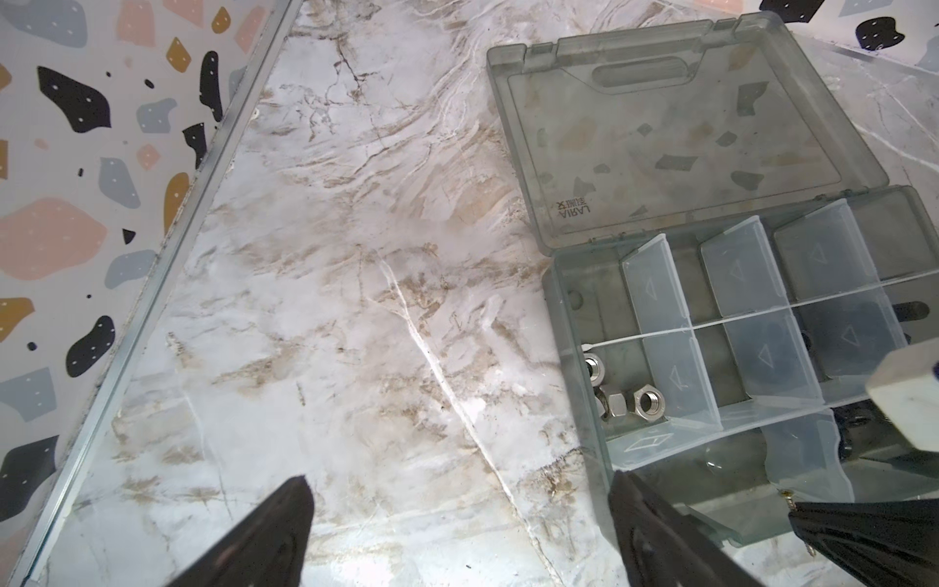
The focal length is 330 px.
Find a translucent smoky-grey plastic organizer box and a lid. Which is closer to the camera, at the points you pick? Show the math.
Translucent smoky-grey plastic organizer box: pixel (735, 245), depth ≈ 25.2 cm
Lid: pixel (670, 125), depth ≈ 31.3 cm
Depths: 25.2 < 31.3
Closer to the camera: translucent smoky-grey plastic organizer box
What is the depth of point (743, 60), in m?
0.331
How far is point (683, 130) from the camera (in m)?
0.313
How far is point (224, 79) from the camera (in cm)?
33.7
